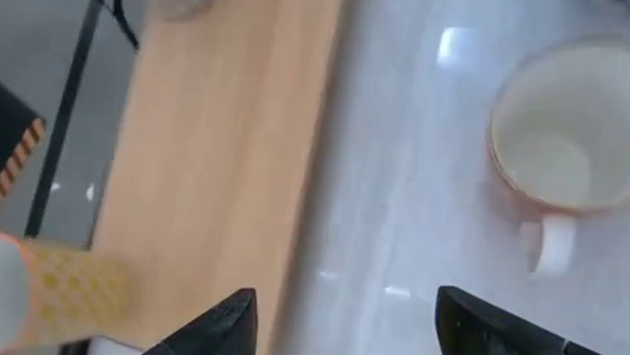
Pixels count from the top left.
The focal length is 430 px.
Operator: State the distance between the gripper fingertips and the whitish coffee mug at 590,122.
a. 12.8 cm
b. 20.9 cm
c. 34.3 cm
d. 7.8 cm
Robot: b
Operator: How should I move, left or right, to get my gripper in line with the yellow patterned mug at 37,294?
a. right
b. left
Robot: b
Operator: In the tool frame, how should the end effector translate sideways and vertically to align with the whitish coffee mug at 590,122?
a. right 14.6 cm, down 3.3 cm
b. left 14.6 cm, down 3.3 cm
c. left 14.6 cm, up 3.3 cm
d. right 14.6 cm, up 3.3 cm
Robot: d
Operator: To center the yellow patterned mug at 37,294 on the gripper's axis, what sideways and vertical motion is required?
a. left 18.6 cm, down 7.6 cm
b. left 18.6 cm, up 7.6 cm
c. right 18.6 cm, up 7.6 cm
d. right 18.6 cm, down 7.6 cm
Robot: a
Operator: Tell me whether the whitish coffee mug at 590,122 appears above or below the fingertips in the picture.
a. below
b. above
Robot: b
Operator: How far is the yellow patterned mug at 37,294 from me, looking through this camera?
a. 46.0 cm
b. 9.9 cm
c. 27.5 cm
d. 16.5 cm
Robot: c
